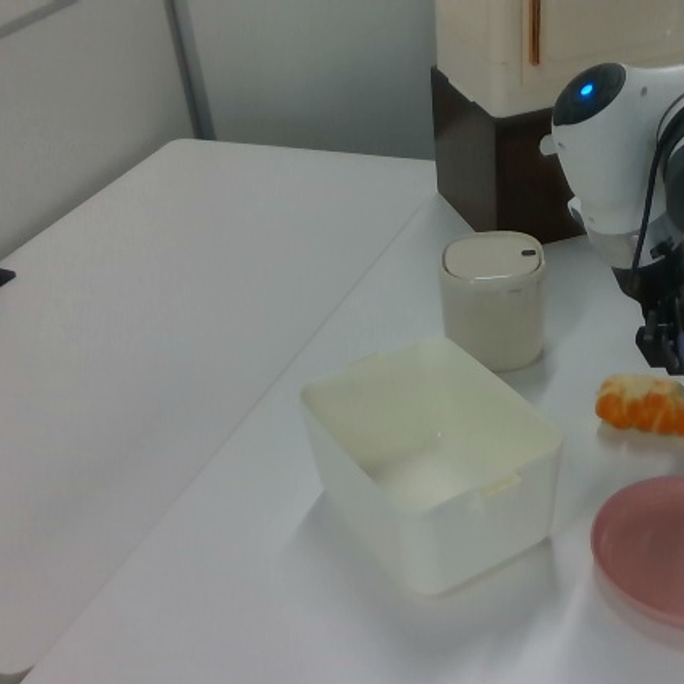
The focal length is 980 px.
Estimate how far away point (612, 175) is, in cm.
85.2
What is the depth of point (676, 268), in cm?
95.4
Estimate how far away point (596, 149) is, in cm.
83.5
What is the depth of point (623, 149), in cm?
83.7
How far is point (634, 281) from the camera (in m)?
0.962
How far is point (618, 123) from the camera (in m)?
0.822
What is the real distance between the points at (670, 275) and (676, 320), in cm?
6.8
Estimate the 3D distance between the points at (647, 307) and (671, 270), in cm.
5.0
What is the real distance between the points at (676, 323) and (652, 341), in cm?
4.6
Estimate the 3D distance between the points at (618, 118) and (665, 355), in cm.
27.4
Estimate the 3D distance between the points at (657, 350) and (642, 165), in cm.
21.5
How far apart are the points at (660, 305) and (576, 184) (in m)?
0.175
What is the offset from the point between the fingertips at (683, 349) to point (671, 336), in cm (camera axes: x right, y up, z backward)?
-2.9, 1.1, 6.6
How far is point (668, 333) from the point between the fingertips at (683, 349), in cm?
7.5
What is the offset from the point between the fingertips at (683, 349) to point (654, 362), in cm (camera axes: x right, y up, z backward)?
-4.6, -1.6, 6.2
